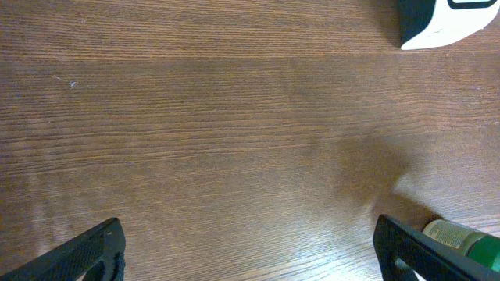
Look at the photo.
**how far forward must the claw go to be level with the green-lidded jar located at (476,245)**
5.1 inches.

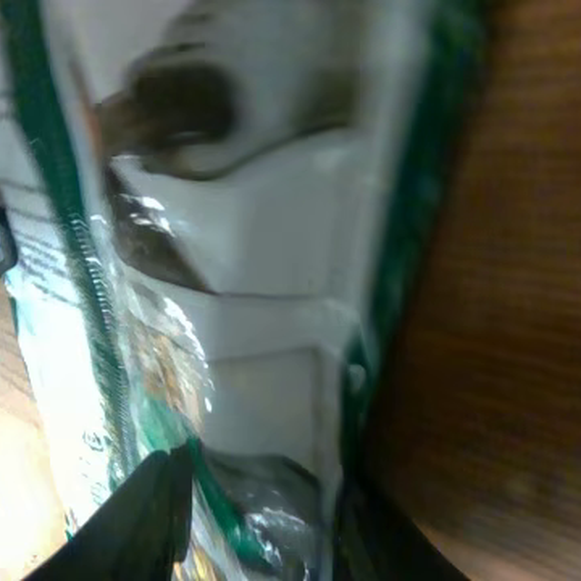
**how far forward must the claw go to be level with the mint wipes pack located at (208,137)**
0.4 inches.

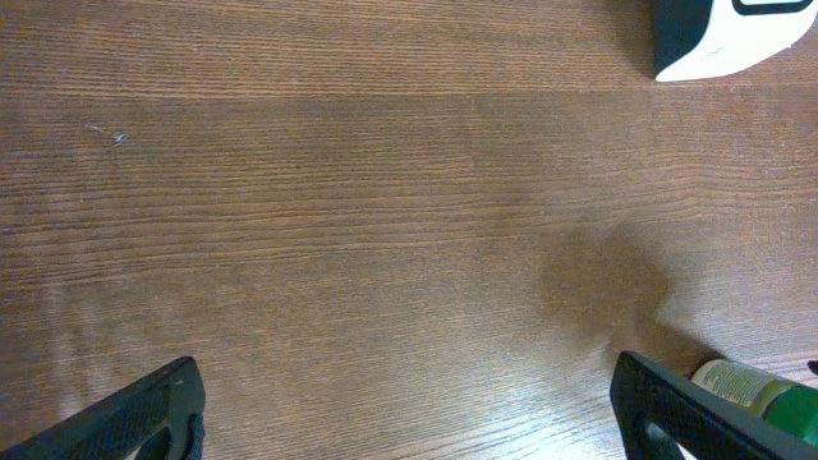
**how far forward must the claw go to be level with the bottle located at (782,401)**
5.0 inches.

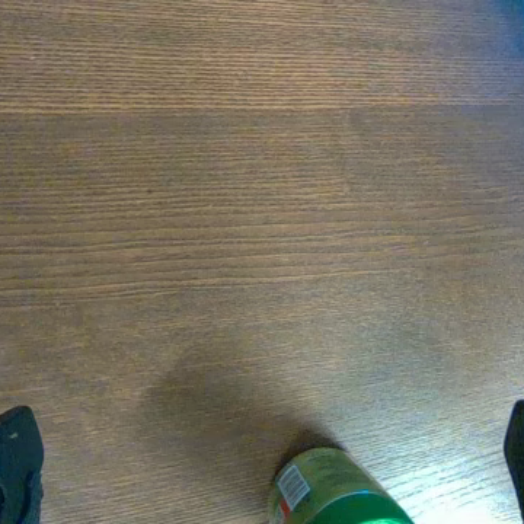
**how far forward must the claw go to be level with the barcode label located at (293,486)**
4.4 inches.

